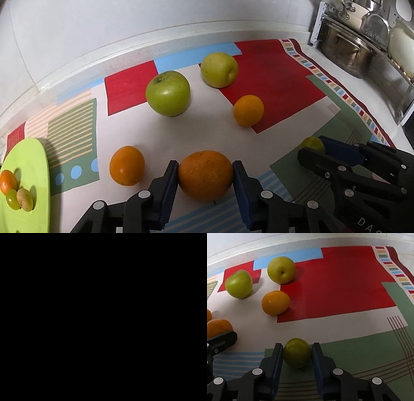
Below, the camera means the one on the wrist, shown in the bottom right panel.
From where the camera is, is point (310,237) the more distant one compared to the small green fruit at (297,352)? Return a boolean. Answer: true
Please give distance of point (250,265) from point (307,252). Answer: 134 millimetres
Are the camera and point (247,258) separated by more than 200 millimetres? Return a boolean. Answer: true
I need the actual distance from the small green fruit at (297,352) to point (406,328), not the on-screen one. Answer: 145 millimetres
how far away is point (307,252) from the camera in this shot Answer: 269 millimetres
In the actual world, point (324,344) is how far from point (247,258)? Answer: 274 millimetres
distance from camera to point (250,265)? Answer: 266 millimetres
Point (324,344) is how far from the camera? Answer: 144 millimetres
